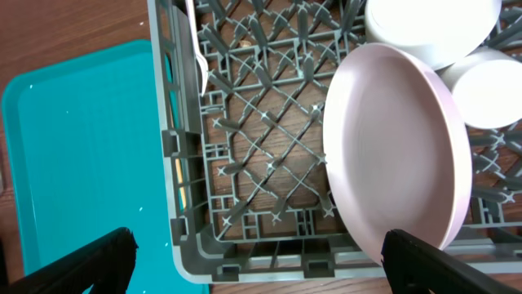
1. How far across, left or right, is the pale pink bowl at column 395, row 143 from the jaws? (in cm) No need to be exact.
Right 12 centimetres
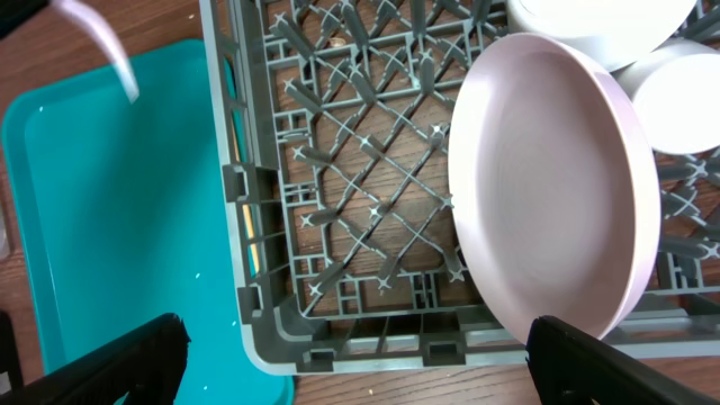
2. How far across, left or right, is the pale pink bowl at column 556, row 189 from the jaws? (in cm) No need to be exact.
Right 12 centimetres
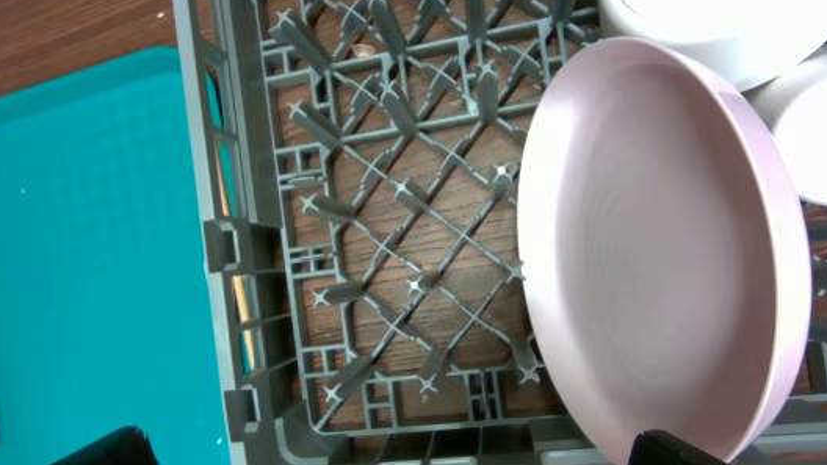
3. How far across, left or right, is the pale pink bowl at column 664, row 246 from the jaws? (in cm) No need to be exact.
Right 12 centimetres
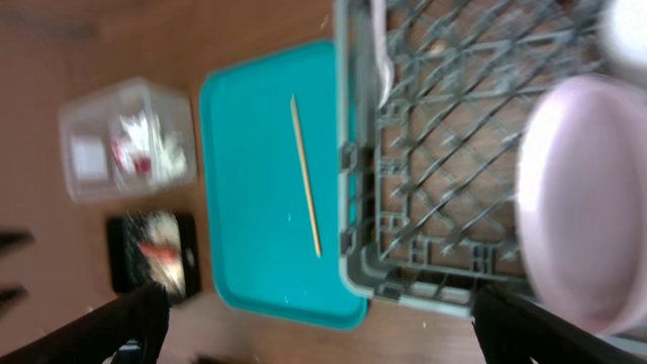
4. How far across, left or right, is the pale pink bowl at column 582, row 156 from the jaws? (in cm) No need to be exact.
Right 20 centimetres
